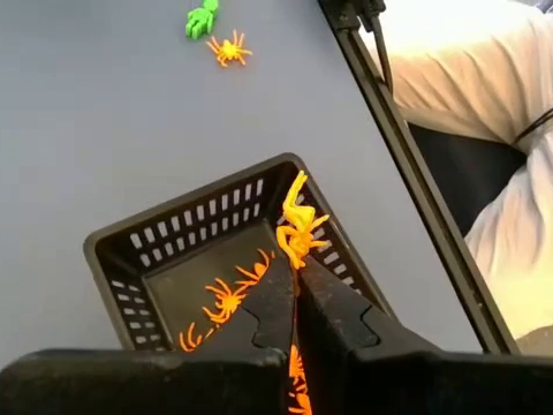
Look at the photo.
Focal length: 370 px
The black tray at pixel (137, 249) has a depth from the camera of 7.0 in.
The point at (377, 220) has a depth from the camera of 9.8 in.
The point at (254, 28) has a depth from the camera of 11.4 in.
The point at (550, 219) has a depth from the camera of 22.1 in.
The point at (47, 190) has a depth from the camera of 8.3 in.
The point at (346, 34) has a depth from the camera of 12.0 in.
